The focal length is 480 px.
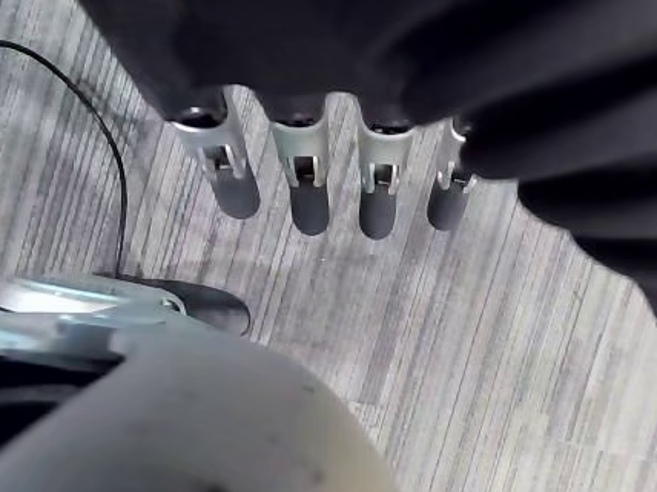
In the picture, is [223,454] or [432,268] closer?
[223,454]

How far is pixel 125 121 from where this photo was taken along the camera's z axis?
641 millimetres

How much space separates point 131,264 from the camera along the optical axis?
63.2 cm

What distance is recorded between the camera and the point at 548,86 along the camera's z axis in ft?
0.211

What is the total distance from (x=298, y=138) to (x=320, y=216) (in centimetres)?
4.5

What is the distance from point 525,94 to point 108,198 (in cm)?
64.4

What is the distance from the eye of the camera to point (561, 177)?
0.253 feet

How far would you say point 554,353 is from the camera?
2.547ft

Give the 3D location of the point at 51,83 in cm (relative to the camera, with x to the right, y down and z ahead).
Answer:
(-32.3, -18.6, 63.5)

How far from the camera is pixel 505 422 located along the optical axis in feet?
2.456

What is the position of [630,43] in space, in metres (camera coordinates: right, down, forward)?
(0.033, -0.022, 0.054)

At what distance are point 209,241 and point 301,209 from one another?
0.490 m

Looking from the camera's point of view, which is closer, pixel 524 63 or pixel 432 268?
pixel 524 63

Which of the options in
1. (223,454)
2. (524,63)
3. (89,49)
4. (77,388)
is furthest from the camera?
(89,49)

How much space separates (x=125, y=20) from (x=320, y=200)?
95mm

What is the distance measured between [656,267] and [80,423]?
12.8 centimetres

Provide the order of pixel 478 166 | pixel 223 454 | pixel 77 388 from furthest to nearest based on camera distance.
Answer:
pixel 77 388
pixel 223 454
pixel 478 166

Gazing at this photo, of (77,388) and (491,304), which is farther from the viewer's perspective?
(491,304)

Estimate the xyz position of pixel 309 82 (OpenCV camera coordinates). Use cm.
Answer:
(-0.3, -2.9, 9.2)

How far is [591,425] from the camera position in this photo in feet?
2.611

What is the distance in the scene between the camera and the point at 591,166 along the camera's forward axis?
7.1 centimetres

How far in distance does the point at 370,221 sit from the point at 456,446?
0.661m

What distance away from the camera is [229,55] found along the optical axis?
9.1cm
